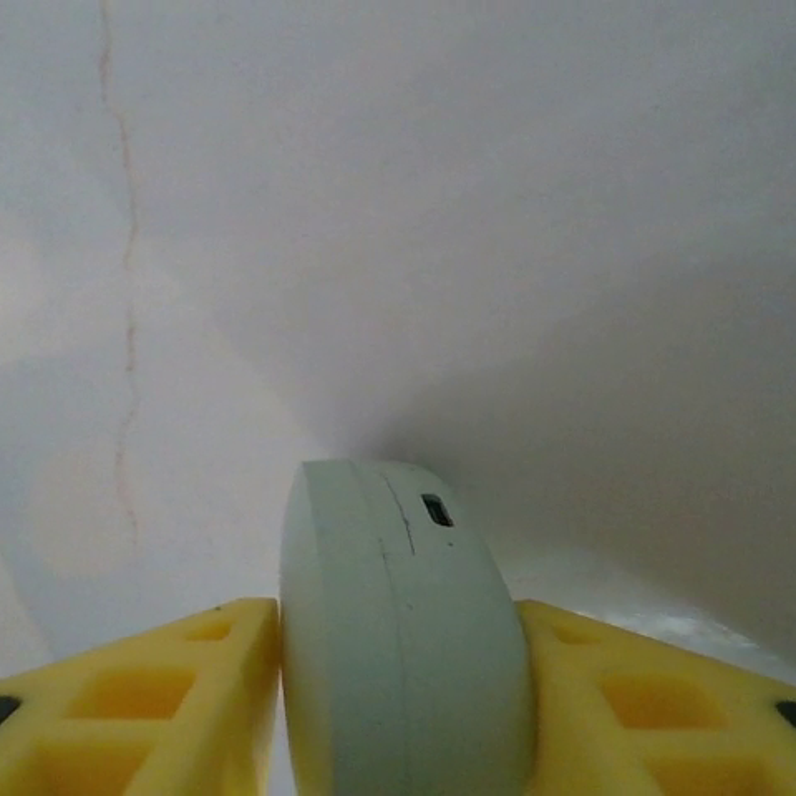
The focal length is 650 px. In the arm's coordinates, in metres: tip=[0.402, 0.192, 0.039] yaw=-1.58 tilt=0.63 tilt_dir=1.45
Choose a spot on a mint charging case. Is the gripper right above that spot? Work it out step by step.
Mint charging case: at (405, 639)
Going straight down, the gripper lands at: (394, 631)
Offset right in the image ≈ 0.013 m
Offset up in the image ≈ 0.017 m
Image right, in the arm's axes = (cos(yaw), sin(yaw)) = (cos(-1.58), sin(-1.58)) = (-0.009, -1.000)
Image up, in the arm's axes = (-sin(yaw), cos(yaw)) = (1.000, -0.009)
Move = offset right * image right + offset up * image up = 0.013 * (-0.009, -1.000) + 0.017 * (1.000, -0.009) = (0.017, -0.013) m
Goal = tip + move = (0.402, 0.192) + (0.017, -0.013) = (0.419, 0.179) m
Distance to move = sqrt(0.017^2 + (-0.013)^2) = 0.021 m
Lined up (within 0.02 m)? 0.021 >= 0.02, so no
